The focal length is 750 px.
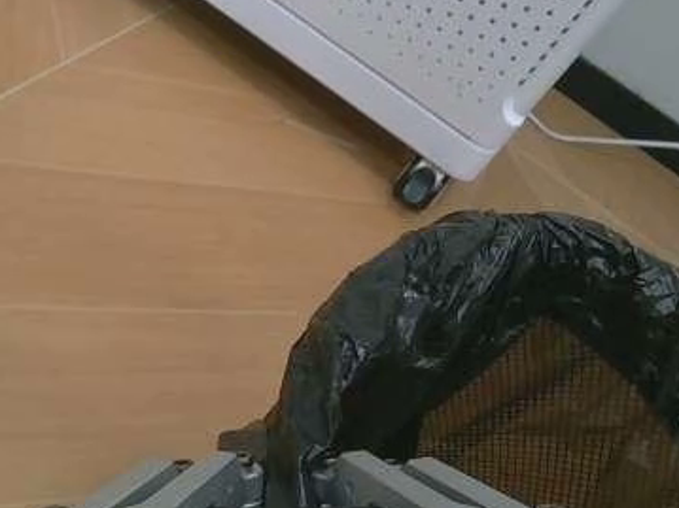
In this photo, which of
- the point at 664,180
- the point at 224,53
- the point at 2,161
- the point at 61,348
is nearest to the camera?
the point at 61,348

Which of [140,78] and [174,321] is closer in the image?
[174,321]

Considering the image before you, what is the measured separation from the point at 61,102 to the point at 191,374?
28.6 centimetres

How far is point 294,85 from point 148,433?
0.48 meters

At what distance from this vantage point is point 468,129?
0.73 m

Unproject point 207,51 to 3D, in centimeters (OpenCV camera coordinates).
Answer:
(-14.5, -22.0, 80.4)

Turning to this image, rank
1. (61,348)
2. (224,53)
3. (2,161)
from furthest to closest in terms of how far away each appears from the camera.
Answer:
(224,53) > (2,161) > (61,348)

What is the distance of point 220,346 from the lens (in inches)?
22.26

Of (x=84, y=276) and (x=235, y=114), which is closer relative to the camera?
(x=84, y=276)

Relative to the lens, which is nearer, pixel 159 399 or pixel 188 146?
pixel 159 399

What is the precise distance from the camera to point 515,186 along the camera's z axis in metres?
0.94

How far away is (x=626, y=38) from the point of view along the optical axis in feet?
3.66

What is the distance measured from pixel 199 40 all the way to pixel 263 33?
0.10 meters

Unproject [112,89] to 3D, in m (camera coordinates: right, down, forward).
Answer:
(-0.215, -0.156, 0.690)

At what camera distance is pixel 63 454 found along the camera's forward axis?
0.45 m

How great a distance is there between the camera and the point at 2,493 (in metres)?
0.41

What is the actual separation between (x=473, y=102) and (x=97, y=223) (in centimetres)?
35.9

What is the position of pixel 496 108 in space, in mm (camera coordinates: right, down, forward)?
(140, -132, 708)

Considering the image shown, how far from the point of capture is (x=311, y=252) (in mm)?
684

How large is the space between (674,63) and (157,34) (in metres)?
0.73

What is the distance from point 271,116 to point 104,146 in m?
0.21

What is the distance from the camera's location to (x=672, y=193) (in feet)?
3.74

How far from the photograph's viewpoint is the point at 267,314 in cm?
60.9
